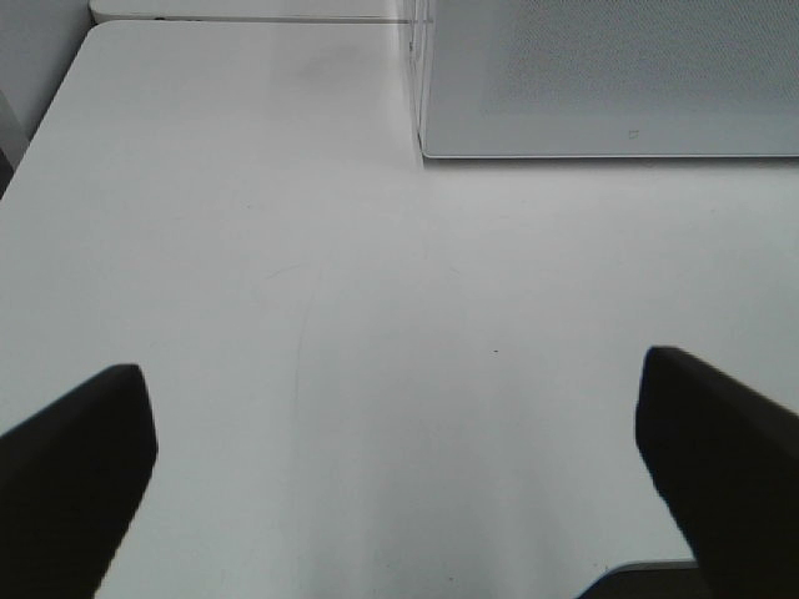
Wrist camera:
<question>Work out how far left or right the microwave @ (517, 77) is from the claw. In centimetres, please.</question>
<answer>right 10 cm</answer>
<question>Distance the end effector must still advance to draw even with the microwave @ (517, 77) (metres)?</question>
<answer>0.40 m</answer>
